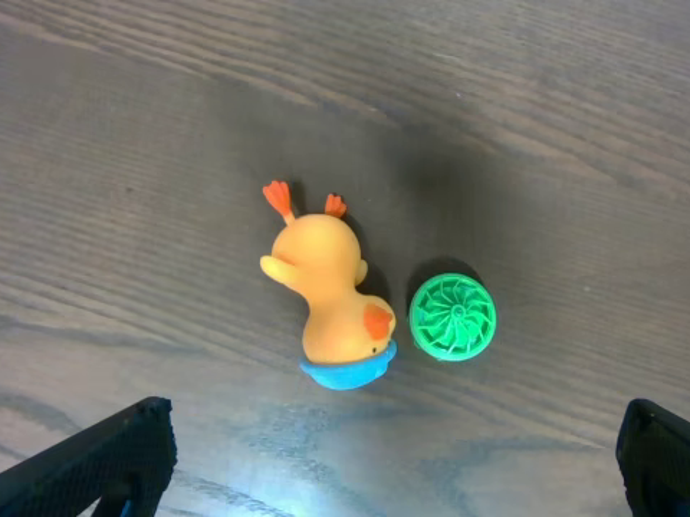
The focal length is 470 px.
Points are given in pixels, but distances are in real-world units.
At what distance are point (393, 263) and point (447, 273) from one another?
0.036 metres

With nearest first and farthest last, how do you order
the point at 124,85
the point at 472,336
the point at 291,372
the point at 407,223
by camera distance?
the point at 472,336 < the point at 291,372 < the point at 407,223 < the point at 124,85

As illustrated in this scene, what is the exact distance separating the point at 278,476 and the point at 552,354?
184mm

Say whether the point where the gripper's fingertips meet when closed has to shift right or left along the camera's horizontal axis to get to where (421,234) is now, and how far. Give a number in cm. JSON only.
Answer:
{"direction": "right", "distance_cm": 4.3}

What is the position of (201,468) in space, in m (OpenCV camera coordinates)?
(-0.081, 0.121, 0.275)

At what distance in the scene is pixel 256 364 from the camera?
0.950 ft

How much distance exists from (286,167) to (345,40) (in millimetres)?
111

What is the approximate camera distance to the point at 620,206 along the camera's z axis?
1.028 feet

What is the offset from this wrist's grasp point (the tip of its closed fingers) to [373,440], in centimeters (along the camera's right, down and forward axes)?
(0.9, 7.4, 18.2)

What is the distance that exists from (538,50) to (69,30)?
1.131ft

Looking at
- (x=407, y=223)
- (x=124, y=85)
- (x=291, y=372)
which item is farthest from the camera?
(x=124, y=85)

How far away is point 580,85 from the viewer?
33.8cm

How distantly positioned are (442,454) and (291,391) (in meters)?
0.098

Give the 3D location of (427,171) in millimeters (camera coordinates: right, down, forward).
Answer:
(58, -60, 321)

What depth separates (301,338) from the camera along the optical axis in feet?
0.960

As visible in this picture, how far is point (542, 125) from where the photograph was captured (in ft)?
1.082

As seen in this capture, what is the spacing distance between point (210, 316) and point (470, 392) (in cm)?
16.8

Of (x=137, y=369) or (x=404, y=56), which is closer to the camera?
(x=137, y=369)

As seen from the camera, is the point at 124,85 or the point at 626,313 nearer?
the point at 626,313

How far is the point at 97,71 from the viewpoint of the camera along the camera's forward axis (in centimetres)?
34.3

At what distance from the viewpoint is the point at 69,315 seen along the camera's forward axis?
0.979 feet

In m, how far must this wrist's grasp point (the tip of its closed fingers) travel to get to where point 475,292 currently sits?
0.190

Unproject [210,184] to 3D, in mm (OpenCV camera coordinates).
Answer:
(-88, -49, 320)

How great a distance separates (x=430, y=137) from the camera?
1.076ft

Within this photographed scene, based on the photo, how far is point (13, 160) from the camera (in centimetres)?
32.5

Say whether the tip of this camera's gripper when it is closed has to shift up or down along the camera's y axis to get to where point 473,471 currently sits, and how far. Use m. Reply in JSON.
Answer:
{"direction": "down", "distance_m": 0.094}

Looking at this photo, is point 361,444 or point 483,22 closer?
point 361,444
